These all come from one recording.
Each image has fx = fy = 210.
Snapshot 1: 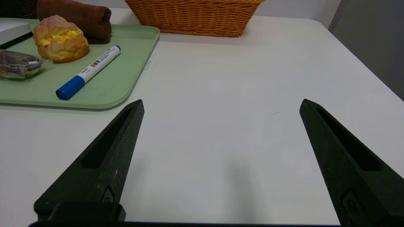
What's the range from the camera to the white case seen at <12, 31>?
37.1 cm
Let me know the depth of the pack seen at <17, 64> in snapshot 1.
27.8 cm
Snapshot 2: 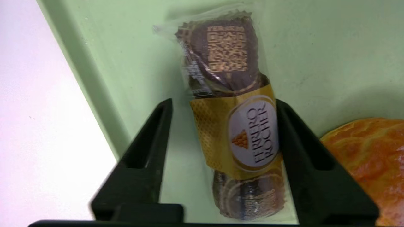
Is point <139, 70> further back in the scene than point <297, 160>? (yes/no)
yes
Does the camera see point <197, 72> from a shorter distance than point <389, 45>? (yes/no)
yes
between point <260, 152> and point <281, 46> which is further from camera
point <281, 46>
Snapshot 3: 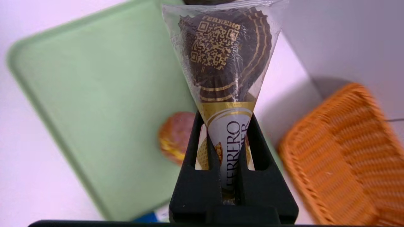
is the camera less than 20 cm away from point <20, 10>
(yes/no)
no
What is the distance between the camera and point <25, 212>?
25.3 cm
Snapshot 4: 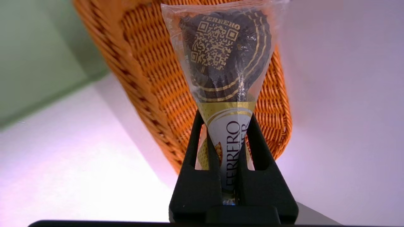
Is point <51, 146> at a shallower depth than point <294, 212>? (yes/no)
no
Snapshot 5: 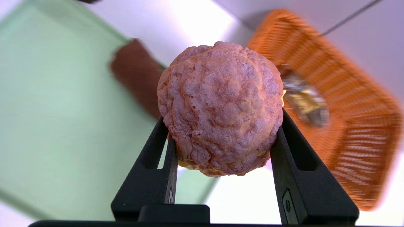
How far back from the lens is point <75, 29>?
30.8 cm
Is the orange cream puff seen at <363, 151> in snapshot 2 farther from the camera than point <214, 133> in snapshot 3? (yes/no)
yes
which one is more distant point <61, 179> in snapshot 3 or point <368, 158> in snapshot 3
point <368, 158> in snapshot 3
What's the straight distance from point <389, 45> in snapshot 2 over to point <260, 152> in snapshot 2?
10.4 cm
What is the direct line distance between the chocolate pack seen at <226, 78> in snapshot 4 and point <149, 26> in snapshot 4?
19.3 cm
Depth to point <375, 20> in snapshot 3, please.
27.9 cm
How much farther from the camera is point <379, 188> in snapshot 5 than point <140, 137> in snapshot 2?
20.5 cm
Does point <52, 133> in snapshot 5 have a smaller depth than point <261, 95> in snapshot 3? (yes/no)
yes
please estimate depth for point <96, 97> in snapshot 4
22.9 cm
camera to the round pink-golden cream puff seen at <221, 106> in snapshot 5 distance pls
8.2 cm
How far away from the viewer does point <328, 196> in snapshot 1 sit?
18.6 cm
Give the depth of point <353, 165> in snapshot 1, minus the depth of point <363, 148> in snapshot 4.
-21.4 cm
